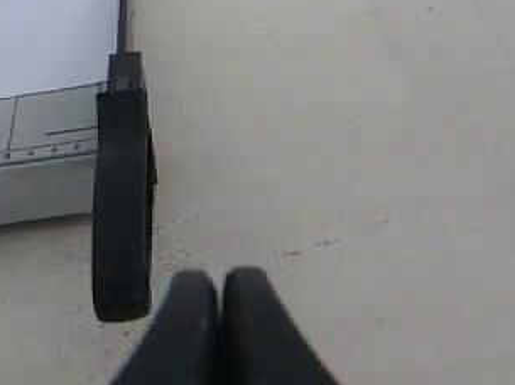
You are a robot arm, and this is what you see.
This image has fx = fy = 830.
Query: Looking at the blade handle at 122,201, how wide is it? I need it in centimeters.
Result: approx. 2.0 centimetres
Query: Let me know the depth of the blade handle at 122,201. I need it in centimeters.
Result: approx. 28.5 centimetres
